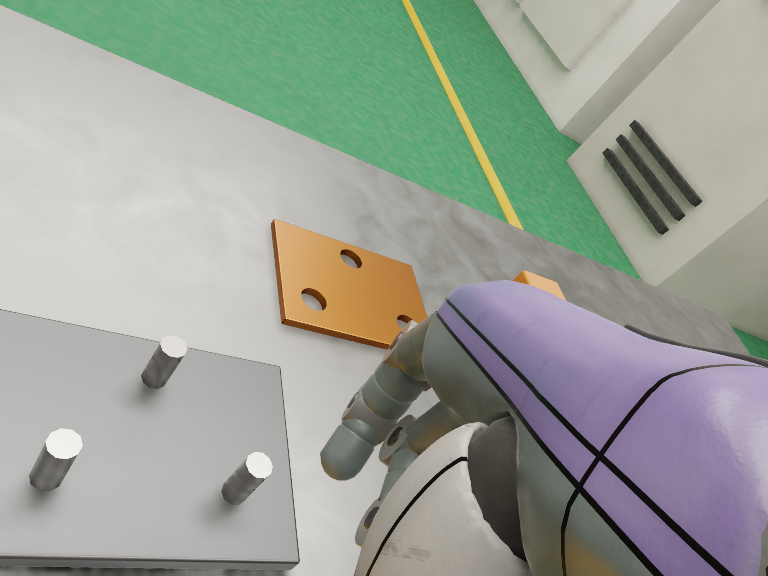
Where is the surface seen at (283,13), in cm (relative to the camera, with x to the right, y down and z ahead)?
(-53.0, -144.7, 326.5)

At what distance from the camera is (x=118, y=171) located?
502mm

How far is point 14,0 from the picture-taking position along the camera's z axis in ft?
6.61

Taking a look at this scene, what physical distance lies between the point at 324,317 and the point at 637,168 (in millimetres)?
3875

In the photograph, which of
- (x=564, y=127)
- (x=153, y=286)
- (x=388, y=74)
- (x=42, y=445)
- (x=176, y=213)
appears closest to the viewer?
(x=42, y=445)

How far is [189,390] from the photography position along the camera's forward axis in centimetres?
39.1

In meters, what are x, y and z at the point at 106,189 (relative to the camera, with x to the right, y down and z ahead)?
(-0.215, -0.076, 0.481)

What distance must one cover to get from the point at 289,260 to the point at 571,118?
15.763ft

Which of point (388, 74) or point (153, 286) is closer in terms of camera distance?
point (153, 286)

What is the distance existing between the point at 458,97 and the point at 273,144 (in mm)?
3601

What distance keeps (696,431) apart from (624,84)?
5259mm

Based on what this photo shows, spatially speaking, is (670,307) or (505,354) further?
(670,307)

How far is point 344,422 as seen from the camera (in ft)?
0.63

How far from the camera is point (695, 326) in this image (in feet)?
3.49

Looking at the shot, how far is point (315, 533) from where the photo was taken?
1.278ft

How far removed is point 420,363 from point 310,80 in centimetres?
294.4

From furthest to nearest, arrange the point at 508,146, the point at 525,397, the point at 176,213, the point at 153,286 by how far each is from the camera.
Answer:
the point at 508,146, the point at 176,213, the point at 153,286, the point at 525,397

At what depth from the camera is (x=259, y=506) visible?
0.37m

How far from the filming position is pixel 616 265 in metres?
3.67

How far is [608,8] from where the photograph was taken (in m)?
4.74

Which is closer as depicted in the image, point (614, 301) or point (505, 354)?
point (505, 354)

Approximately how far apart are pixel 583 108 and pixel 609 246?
154.3 cm

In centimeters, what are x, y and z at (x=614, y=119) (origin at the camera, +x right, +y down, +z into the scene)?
(158.4, -115.8, 425.5)
